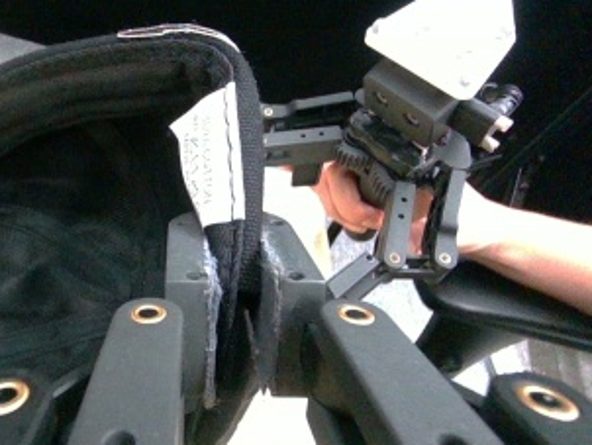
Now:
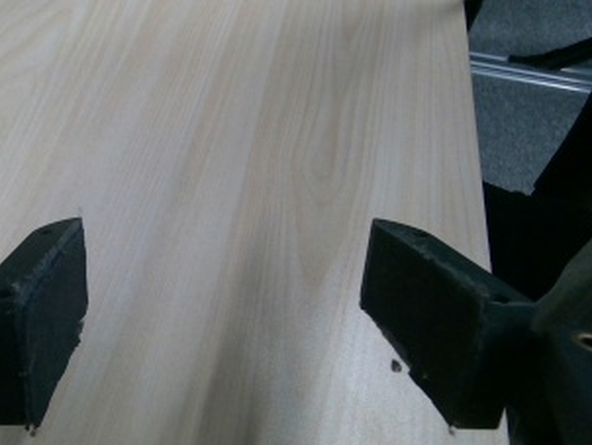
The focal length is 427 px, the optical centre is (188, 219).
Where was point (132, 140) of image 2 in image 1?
out of view
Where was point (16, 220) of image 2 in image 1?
out of view
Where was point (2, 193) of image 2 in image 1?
out of view
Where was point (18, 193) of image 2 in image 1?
out of view
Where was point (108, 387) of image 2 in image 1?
out of view
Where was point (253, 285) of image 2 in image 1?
out of view
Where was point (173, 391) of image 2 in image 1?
out of view
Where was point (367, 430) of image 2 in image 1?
out of view
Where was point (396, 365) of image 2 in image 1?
out of view
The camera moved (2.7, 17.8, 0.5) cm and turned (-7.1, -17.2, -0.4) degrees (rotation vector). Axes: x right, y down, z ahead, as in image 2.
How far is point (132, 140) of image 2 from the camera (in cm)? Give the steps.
Match in image 1: out of view, so can't triangulate
Estimated depth ≈ 20.9 cm
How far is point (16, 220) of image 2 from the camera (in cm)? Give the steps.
Match in image 1: out of view, so can't triangulate
Estimated depth ≈ 18.6 cm
